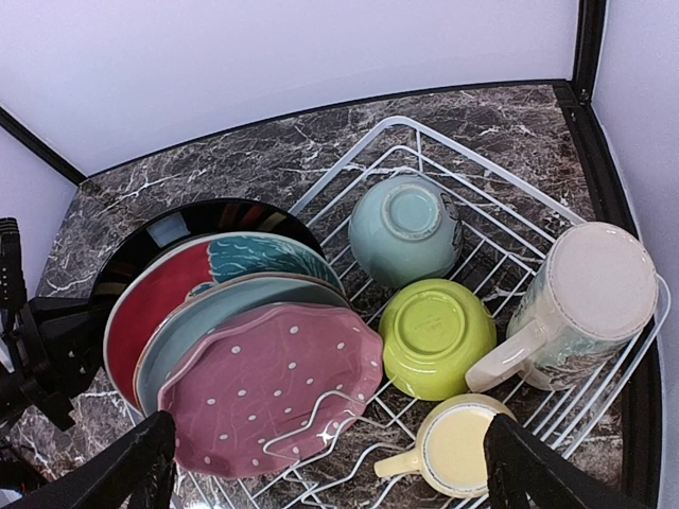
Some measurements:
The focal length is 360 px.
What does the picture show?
A white wire rack holding plates, upside-down bowls and mugs on a dark marbled surface, with black gripper parts at the edges.
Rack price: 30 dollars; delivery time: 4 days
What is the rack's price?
30 dollars
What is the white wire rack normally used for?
Drying and holding dishes
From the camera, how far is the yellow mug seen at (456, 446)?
186 mm
